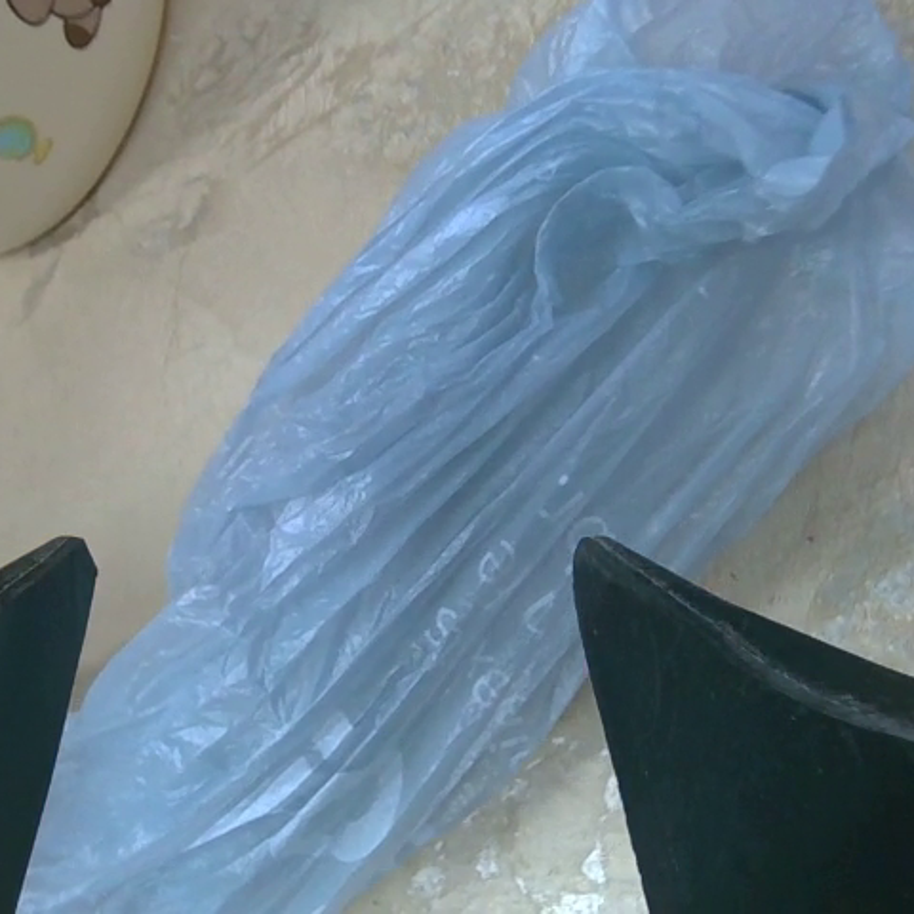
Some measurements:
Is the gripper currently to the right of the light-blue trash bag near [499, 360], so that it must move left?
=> no
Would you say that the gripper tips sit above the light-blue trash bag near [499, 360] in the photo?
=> no
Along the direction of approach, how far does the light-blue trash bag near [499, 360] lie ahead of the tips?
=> about 4.8 cm
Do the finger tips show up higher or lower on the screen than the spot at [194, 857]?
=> higher
